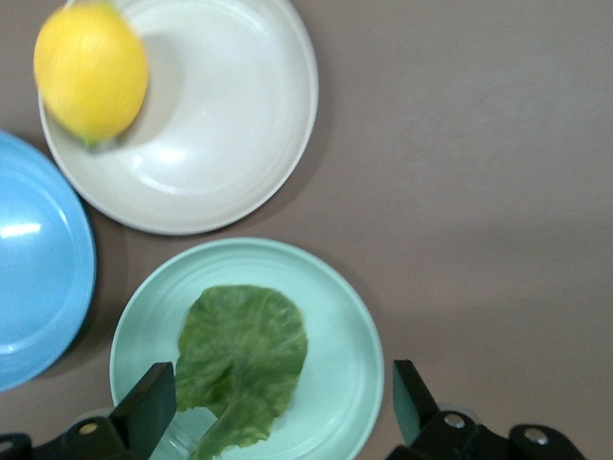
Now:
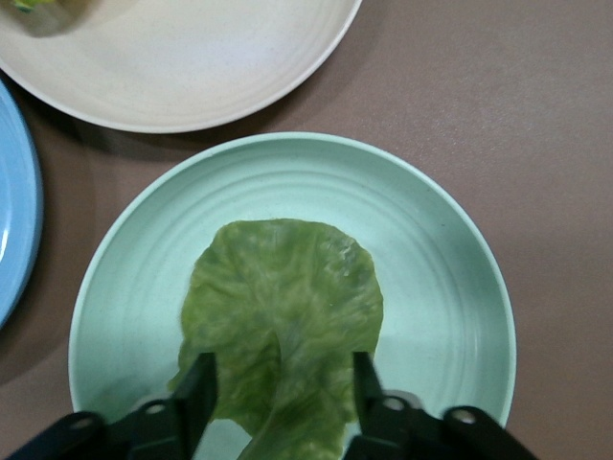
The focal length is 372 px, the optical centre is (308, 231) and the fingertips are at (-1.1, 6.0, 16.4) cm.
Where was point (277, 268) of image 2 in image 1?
[239, 318]
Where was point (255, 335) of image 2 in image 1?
[222, 359]
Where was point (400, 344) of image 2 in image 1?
[317, 372]
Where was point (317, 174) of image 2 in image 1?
[268, 261]
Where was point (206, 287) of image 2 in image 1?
[194, 325]
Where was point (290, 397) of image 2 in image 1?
[240, 398]
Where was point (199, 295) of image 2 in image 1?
[190, 330]
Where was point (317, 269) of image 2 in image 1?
[264, 321]
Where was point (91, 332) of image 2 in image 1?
[123, 349]
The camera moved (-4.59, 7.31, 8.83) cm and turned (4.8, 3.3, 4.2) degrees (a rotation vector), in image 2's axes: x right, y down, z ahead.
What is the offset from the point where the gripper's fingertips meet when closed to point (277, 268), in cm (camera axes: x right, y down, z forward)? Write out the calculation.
Same point in image 1: (239, 318)
Lens distortion: small
Corrected for the turn = (239, 318) rotated by (-4.8, -3.3, -4.2) degrees = (223, 359)
Shift in y = 359 - 268 = 91 px
Pixels from centre = 359 - 231 = 128 px
Depth = (focal length × move down - pixels from centre × move ahead) / shift = (372 × 7.31 - 128 × 8.83) / 91 = (2719.32 - 1130.24) / 91 = 1589.08 / 91 = 17.5 cm
Right of the camera = (x - centre x) × depth / focal length = (277 - 308) × 17.5 / 372 = -1.5 cm
Down from the camera = (y - centre y) × depth / focal length = (268 - 231) × 17.5 / 372 = 1.7 cm
From the fingertips = (right, down, depth) - fingertips = (-1.5, 1.7, 17.5) - (-1.1, 6.0, 16.4) = (-0.4, -4.3, 1.1) cm
Would closing now pinch that exact spot? no
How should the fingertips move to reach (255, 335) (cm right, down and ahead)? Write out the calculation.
Same point in image 1: (222, 359)
Lens distortion: small
Corrected for the turn = (222, 359) rotated by (-4.8, -3.3, -4.2) degrees = (207, 404)
Shift in y = 404 - 335 = 69 px
Pixels from centre = 404 - 231 = 173 px
Depth = (focal length × move down - pixels from centre × move ahead) / shift = (372 × 7.31 - 173 × 8.83) / 69 = (2719.32 - 1527.59) / 69 = 1191.73 / 69 = 17.3 cm
Right of the camera = (x - centre x) × depth / focal length = (255 - 308) × 17.3 / 372 = -2.5 cm
Down from the camera = (y - centre y) × depth / focal length = (335 - 231) × 17.3 / 372 = 4.8 cm
From the fingertips = (right, down, depth) - fingertips = (-2.5, 4.8, 17.3) - (-1.1, 6.0, 16.4) = (-1.4, -1.2, 0.9) cm
Would closing now pinch that exact spot? maybe
